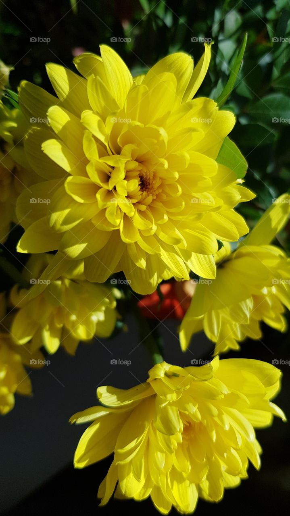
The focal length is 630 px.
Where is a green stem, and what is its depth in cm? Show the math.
Location: (148, 337)
Edge pixels: (134, 305), (159, 363)
Size in the image = √((159 - 134)² + (363 - 305)²) = 63 px
Physical size ≈ 2.2 cm
Distance from the camera = focal length × physical size / size in the image = 630 × 2.2 / 63 = 22.0 cm
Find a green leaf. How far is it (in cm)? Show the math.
Location: (232, 73)
Edge pixels: (220, 107), (247, 34)
Size in the image = √((247 - 220)² + (107 - 34)²) = 78 px
Physical size ≈ 2.2 cm
Distance from the camera = focal length × physical size / size in the image = 630 × 2.2 / 78 = 17.8 cm
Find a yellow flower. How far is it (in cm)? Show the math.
Location: (130, 171)
Edge pixels: (77, 57), (182, 278)
Size in the image = √((182 - 77)² + (278 - 57)²) = 245 px
Physical size ≈ 6.8 cm
Distance from the camera = focal length × physical size / size in the image = 630 × 6.8 / 245 = 17.5 cm
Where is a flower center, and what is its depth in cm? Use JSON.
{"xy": [149, 182], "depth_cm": 18.3}
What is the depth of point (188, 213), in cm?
17.9
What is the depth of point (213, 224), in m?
0.18
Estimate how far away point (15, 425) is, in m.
0.26
